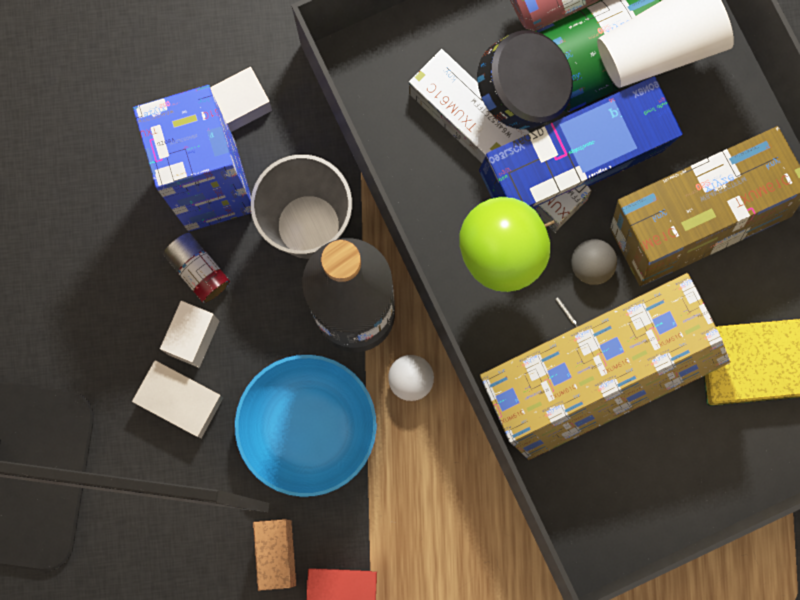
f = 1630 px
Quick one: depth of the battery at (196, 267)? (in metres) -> Roughly 1.54m
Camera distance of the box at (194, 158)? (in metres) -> Roughly 1.38m
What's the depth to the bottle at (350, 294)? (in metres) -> Roughly 1.33m
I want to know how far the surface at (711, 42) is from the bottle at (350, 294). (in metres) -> Roughly 0.41m
